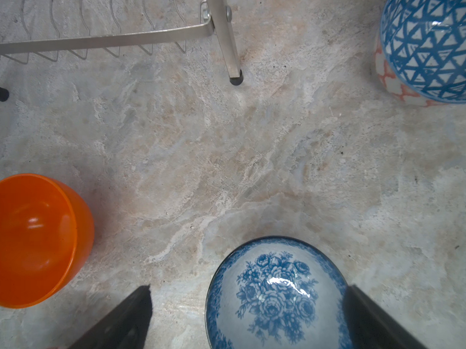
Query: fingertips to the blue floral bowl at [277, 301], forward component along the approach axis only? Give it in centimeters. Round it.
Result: 7 centimeters
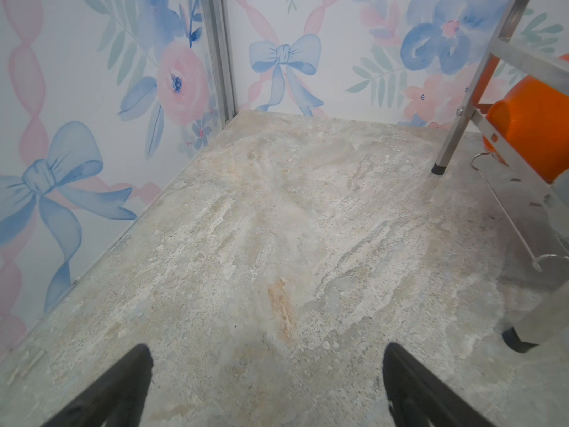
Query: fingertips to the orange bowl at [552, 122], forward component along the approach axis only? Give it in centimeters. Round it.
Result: 16 centimeters
